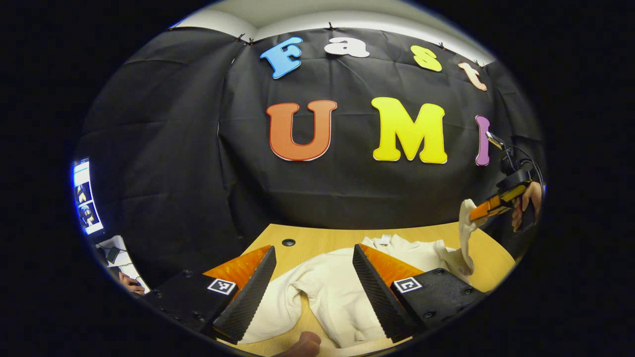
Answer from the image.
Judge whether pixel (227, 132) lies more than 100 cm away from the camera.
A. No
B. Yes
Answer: A. No
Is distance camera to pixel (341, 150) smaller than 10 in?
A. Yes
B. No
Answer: B. No
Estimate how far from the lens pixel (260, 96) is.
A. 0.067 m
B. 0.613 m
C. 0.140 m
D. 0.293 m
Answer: B. 0.613 m
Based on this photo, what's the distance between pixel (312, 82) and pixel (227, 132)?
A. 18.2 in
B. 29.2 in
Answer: A. 18.2 in
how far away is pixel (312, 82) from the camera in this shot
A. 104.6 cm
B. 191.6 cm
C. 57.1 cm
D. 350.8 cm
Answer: C. 57.1 cm
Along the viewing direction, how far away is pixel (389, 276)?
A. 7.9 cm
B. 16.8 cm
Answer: A. 7.9 cm
